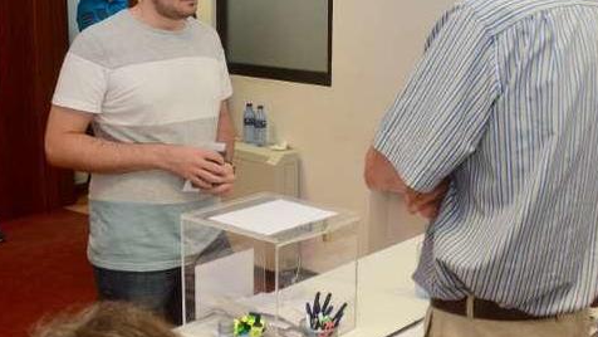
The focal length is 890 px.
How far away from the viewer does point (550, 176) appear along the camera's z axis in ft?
4.29

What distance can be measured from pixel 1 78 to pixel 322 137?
240 cm

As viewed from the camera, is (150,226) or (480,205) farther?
(150,226)

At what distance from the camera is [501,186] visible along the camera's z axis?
4.36 feet

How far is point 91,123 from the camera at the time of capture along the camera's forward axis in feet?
8.06

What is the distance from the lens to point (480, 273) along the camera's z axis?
134cm

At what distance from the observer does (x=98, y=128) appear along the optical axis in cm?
238

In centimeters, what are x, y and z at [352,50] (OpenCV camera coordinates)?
(27, -58, 441)

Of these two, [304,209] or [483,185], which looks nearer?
[483,185]

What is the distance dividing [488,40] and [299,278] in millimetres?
1255

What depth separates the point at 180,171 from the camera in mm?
2267

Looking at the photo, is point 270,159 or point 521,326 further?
point 270,159

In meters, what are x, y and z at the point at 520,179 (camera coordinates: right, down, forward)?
(0.33, 0.02, 1.31)

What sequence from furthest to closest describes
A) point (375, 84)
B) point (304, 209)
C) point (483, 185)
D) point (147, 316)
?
point (375, 84)
point (304, 209)
point (483, 185)
point (147, 316)

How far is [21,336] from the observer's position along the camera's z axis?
163 inches

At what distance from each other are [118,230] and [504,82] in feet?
4.33

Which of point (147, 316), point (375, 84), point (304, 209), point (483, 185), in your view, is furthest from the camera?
point (375, 84)

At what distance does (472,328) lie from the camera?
1.40 meters

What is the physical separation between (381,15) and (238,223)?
233 cm

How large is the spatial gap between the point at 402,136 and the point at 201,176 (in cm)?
99

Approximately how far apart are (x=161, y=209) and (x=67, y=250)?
3.24 m

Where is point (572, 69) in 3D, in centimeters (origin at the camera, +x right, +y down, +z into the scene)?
(40, -14, 129)

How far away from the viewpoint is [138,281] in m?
2.34
